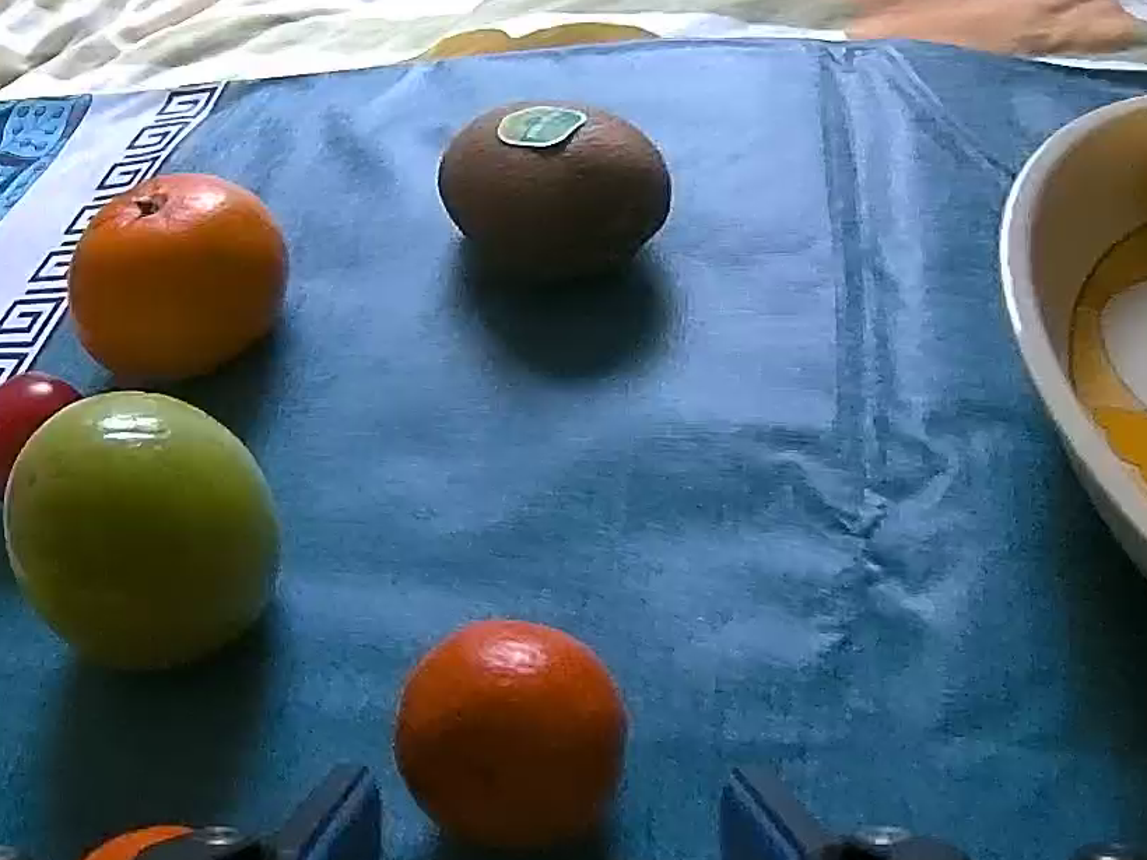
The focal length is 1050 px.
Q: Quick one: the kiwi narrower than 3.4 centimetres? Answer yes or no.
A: No
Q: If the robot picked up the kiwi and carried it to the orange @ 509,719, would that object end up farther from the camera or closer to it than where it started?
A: Closer
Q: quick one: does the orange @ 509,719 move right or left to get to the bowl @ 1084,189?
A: Right
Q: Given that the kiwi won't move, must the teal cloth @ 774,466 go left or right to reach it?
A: Left
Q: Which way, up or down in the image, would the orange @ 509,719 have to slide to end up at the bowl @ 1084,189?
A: Up
